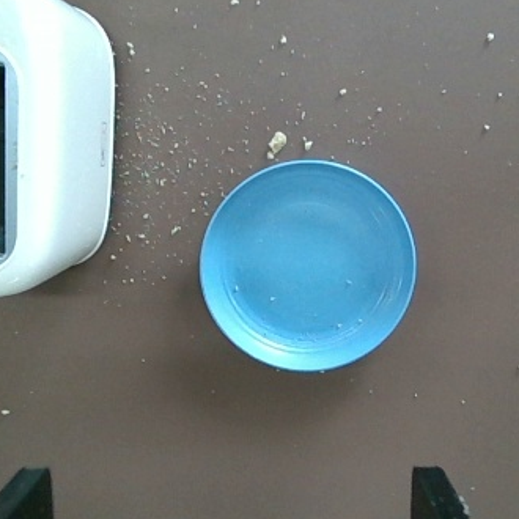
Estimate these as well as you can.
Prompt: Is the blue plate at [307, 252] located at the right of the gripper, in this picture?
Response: yes

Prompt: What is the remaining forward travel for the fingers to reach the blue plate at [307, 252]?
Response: 41.1 cm along the approach axis.

